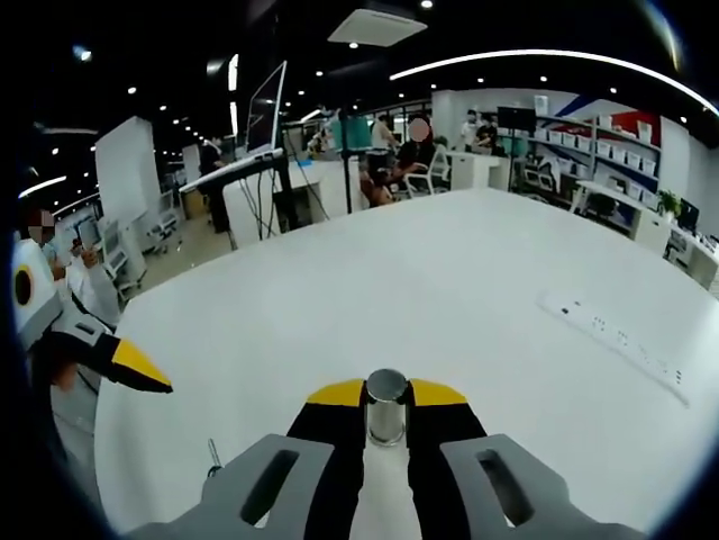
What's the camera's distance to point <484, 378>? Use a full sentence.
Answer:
The depth at point <484, 378> is 17.2 cm.
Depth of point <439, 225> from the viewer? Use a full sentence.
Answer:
Point <439, 225> sits 47.3 cm from the camera.
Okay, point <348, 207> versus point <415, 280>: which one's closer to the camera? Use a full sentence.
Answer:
Of point <348, 207> and point <415, 280>, the one in front from the camera's view is point <415, 280>.
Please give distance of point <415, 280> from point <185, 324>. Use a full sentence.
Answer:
Point <415, 280> and point <185, 324> are 31.8 cm apart.
